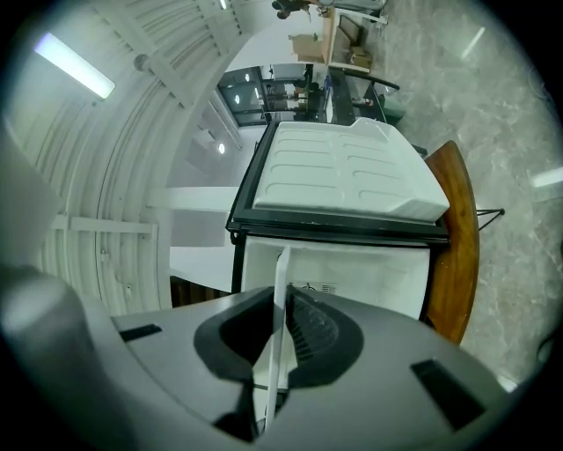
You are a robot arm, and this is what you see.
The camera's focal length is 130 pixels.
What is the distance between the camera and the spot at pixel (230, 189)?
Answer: It's 115.7 cm away.
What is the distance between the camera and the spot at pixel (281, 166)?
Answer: It's 28.0 cm away.
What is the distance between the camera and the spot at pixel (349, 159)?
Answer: It's 28.5 cm away.
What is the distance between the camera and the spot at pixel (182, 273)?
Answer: It's 143.4 cm away.
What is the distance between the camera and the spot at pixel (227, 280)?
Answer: It's 138.3 cm away.
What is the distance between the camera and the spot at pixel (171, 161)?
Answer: It's 134.7 cm away.
